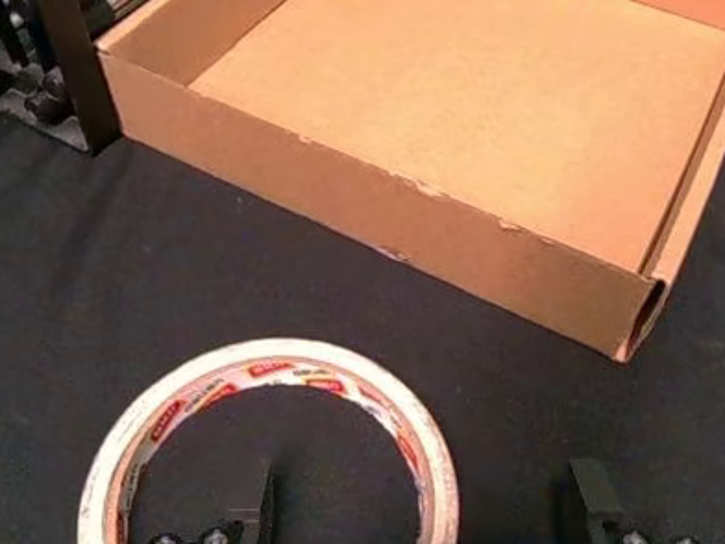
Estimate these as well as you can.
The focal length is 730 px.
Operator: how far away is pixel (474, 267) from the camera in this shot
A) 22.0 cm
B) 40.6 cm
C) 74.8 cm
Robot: A
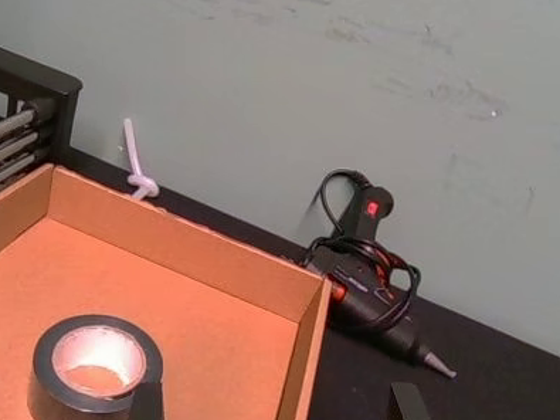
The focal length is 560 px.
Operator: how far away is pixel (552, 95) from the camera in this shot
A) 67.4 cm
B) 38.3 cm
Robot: B
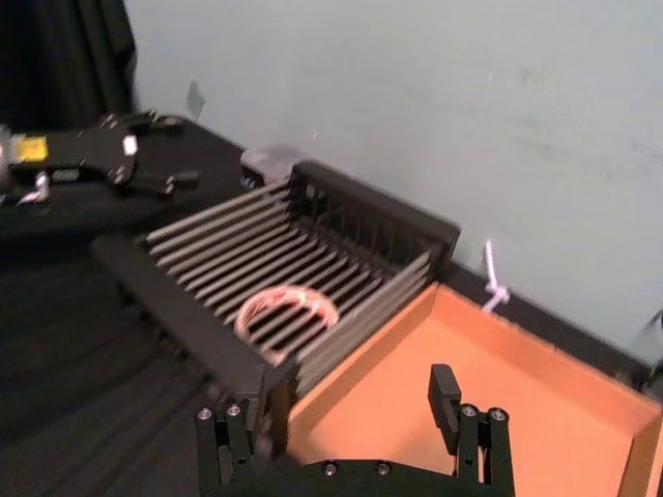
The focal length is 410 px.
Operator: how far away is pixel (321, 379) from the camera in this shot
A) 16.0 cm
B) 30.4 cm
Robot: B
